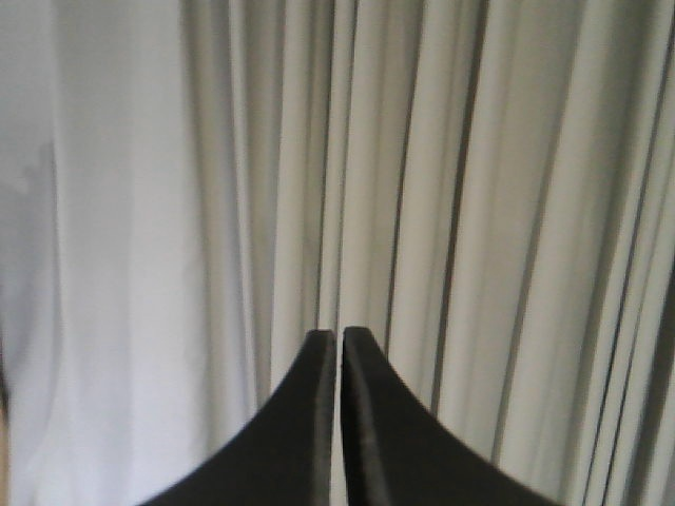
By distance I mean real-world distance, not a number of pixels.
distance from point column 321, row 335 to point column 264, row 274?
96.6 cm
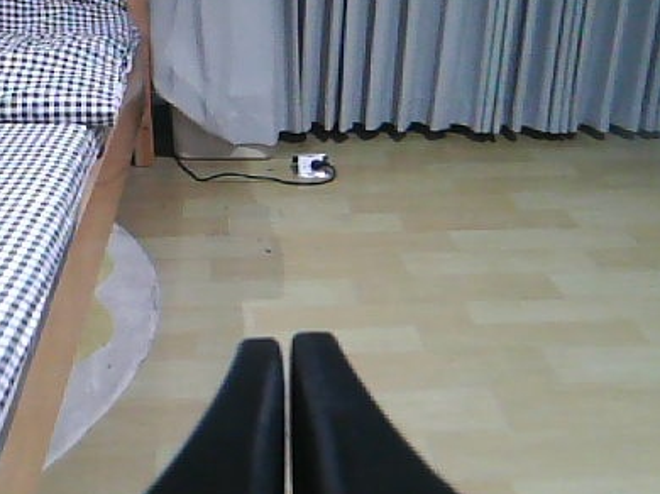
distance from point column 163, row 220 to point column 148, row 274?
32.5 cm
